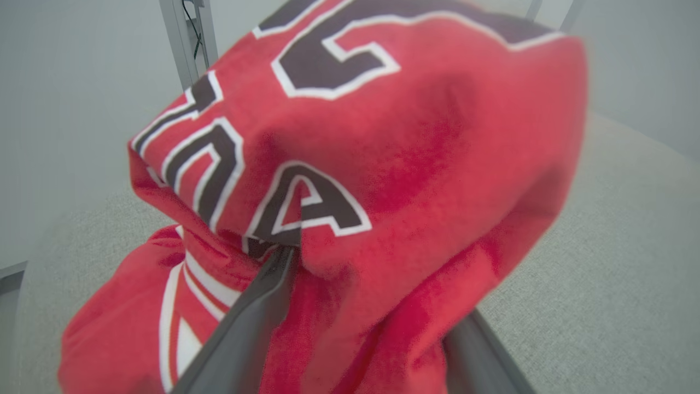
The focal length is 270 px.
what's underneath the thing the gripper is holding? there's a grey speckled surface under it.
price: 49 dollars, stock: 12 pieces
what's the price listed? the listed price is 49 dollars.
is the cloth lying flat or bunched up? it's bunched up and folded over itself.
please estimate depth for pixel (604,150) About 34.7 centimeters
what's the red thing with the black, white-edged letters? a piece of red cloth
